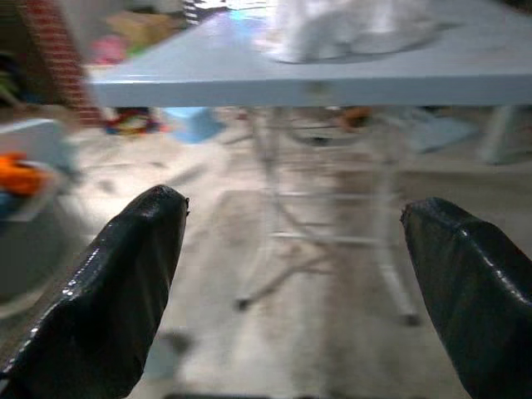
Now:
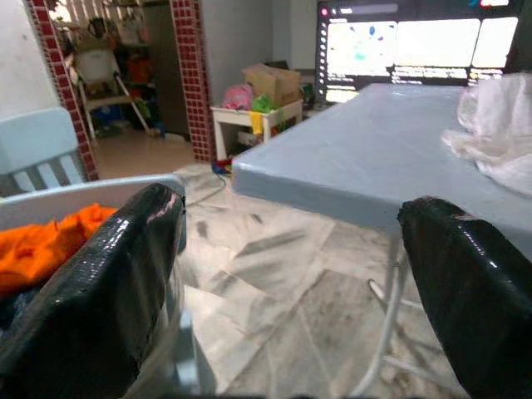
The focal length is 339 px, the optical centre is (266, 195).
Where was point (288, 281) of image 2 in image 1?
[195, 208]
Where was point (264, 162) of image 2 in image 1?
[111, 79]
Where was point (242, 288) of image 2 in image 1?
hidden
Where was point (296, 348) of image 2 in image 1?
[211, 255]
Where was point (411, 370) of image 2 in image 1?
[294, 237]
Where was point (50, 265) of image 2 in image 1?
out of view
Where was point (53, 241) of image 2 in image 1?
out of view
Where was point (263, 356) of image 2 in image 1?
[184, 268]
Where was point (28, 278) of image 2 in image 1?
out of view
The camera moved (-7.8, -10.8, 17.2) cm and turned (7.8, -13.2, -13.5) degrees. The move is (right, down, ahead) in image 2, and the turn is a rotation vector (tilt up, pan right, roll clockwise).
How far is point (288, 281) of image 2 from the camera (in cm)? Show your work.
In image 1: (195, 208)
Lens distortion: small
With the camera's turn undone = (195, 208) rotated by (-7.8, 13.2, 13.5) degrees = (267, 246)
Parallax in y = 246 - 281 = -35 px
Pixels from centre = 246 - 195 = 51 px
Depth = (focal length * move down - pixels from centre * move ahead) / parallax = (339 * (-10.8) - 51 * 17.2) / (-35) = (-3661.2 - 877.2) / (-35) = -4538.4 / (-35) = 129.7 cm
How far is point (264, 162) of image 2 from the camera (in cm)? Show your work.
In image 1: (111, 79)
Lens distortion: small
With the camera's turn undone = (111, 79) rotated by (-7.8, 13.2, 13.5) degrees = (224, 113)
Parallax in y = 113 - 162 = -49 px
Pixels from centre = 113 - 195 = -82 px
Depth = (focal length * move down - pixels from centre * move ahead) / parallax = (339 * (-10.8) - (-82) * 17.2) / (-49) = (-3661.2 - (-1410.4)) / (-49) = -2250.8 / (-49) = 45.9 cm
